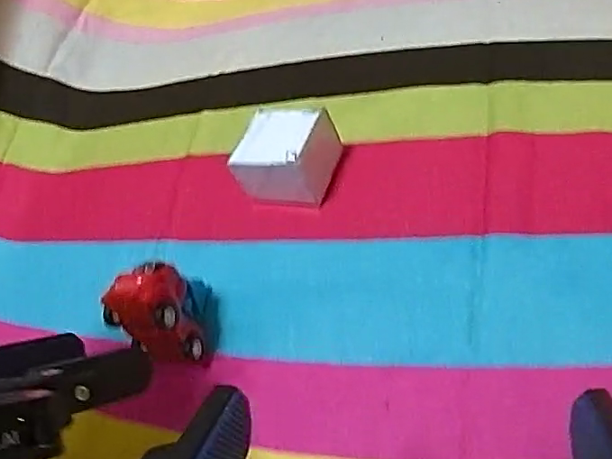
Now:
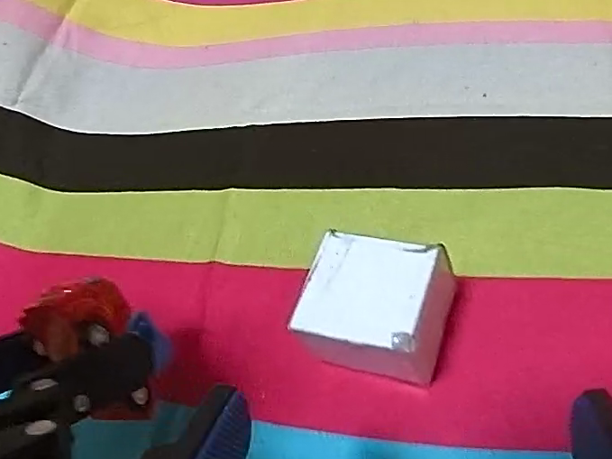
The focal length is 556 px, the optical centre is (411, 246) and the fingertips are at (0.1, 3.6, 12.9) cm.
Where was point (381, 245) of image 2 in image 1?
[289, 115]
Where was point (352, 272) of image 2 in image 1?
[269, 131]
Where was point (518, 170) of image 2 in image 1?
[400, 81]
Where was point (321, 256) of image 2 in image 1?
[251, 125]
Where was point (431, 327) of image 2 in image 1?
[319, 168]
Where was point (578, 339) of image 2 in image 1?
[424, 173]
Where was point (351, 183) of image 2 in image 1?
[284, 99]
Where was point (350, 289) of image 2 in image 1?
[266, 140]
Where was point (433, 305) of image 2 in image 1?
[320, 151]
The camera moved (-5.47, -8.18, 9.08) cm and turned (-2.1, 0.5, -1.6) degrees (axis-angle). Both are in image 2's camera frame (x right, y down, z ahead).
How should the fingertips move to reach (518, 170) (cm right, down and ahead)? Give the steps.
Same point in image 1: (400, 81)
Lens distortion: small
Without the rotation = (400, 81) rotated by (2.1, -0.5, 1.6) degrees = (400, 58)
Parallax in x = 400 - 518 = -118 px
Pixels from centre = 400 - 411 = -11 px
Depth = (focal length * move right - pixels from centre * move ahead) / parallax = (556 * (-5.47) - (-11) * 9.08) / (-118) = (-3041.32 - (-99.88)) / (-118) = -2941.44 / (-118) = 24.9 cm
Right of the camera = (x - centre x) * depth / focal length = (518 - 411) * 24.9 / 556 = 4.8 cm
Down from the camera = (y - centre y) * depth / focal length = (170 - 246) * 24.9 / 556 = -3.4 cm
Offset = (right, down, depth) - fingertips = (4.8, -3.4, 24.9) - (0.1, 3.6, 12.9) = (4.7, -7.0, 12.0) cm
Would closing now pinch that exact spot? no
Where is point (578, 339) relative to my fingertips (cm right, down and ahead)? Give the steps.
Same point in image 1: (424, 173)
Lens distortion: small
Without the rotation = (424, 173) rotated by (2.1, -0.5, 1.6) degrees = (422, 153)
Parallax in y = 153 - 339 = -186 px
Pixels from centre = 153 - 246 = -93 px
Depth = (focal length * move down - pixels from centre * move ahead) / parallax = (556 * (-8.18) - (-93) * 9.08) / (-186) = (-4548.08 - (-844.44)) / (-186) = -3703.64 / (-186) = 19.9 cm
Right of the camera ≈ 6.2 cm
Down from the camera ≈ 3.5 cm
Offset = (right, down, depth) - fingertips = (6.2, 3.5, 19.9) - (0.1, 3.6, 12.9) = (6.1, -0.1, 7.0) cm
Would closing now pinch that exact spot? no
